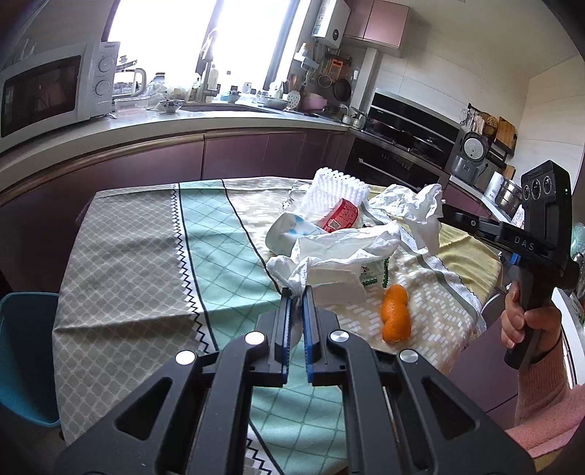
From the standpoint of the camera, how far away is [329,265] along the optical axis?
134mm

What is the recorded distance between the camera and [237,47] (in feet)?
3.682

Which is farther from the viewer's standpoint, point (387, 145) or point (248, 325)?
point (387, 145)

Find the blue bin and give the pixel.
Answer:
(26, 351)

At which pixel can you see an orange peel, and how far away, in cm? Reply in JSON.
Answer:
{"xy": [395, 318], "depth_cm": 22.0}

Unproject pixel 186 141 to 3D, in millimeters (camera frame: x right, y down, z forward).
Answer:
(-317, -275, 562)

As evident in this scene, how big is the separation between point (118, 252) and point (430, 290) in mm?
442

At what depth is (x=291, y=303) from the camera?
0.107m

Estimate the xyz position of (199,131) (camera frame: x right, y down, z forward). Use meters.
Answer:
(-0.291, -0.319, 0.591)

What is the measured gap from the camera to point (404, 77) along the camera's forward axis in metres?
1.629

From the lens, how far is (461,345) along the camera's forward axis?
22.1cm

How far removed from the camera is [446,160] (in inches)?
59.66

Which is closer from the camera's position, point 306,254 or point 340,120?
point 306,254

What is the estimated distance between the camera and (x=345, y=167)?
1.814 metres

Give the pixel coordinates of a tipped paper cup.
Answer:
(293, 234)

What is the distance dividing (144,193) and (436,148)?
196.8 cm

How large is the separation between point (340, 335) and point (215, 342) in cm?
13.3

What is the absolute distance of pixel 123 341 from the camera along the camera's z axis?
133mm

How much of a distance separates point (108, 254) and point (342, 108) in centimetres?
228.1

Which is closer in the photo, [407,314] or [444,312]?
[407,314]
